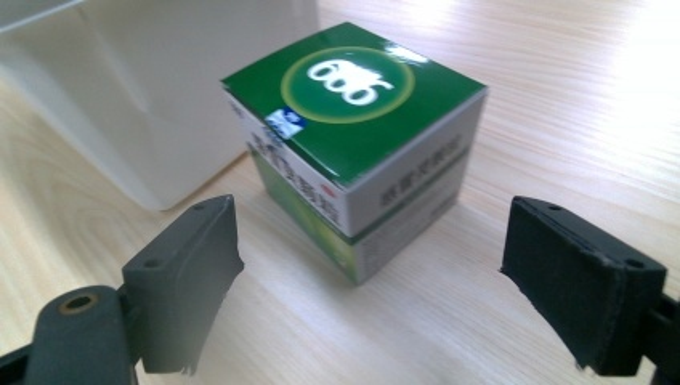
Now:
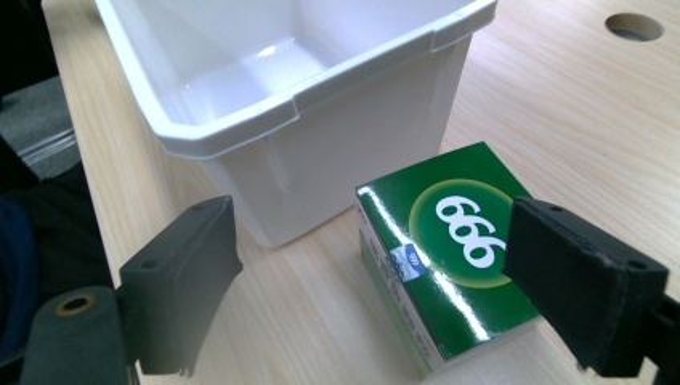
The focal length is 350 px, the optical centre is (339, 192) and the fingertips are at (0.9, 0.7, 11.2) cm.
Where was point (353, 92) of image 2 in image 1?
out of view
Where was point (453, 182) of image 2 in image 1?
[322, 52]
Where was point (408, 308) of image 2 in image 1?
[299, 169]
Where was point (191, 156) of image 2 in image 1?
out of view
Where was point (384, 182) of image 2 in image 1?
[250, 69]
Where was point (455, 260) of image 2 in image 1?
[336, 106]
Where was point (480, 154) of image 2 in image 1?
[346, 30]
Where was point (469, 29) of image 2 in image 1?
out of view
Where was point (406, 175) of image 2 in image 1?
[273, 59]
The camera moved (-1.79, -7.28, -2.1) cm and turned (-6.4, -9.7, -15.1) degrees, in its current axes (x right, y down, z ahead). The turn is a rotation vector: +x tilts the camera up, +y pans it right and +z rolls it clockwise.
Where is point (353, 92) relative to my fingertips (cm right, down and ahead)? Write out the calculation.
Match in image 1: out of view, so can't triangulate
Depth ≈ 16.2 cm
Right of the camera = (x − centre x) × depth / focal length = (353 − 339) × 16.2 / 350 = 0.6 cm
Down from the camera = (y − centre y) × depth / focal length = (92 − 192) × 16.2 / 350 = -4.6 cm
From the fingertips = (right, down, depth) − fingertips = (0.6, -4.6, 16.2) − (0.9, 0.7, 11.2) = (-0.3, -5.3, 5.0) cm
Between the fingers? no
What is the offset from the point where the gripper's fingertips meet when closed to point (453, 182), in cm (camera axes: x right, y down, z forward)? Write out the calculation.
Match in image 1: (322, 52)
Lens distortion: small
Without the rotation = (322, 52) rotated by (6.4, 9.7, 15.1) degrees = (427, 11)
Parallax in y = 11 − 182 = -171 px
Pixels from centre = 11 − 192 = -181 px
Depth = (focal length × move down − pixels from centre × move ahead) / parallax = (350 × (-7.28) − (-181) × (-2.1)) / (-171) = (-2548 − 380.1) / (-171) = -2928.1 / (-171) = 17.1 cm
Right of the camera = (x − centre x) × depth / focal length = (453 − 339) × 17.1 / 350 = 5.6 cm
Down from the camera = (y − centre y) × depth / focal length = (182 − 192) × 17.1 / 350 = -0.5 cm
From the fingertips = (right, down, depth) − fingertips = (5.6, -0.5, 17.1) − (0.9, 0.7, 11.2) = (4.7, -1.2, 5.9) cm
Between the fingers? no
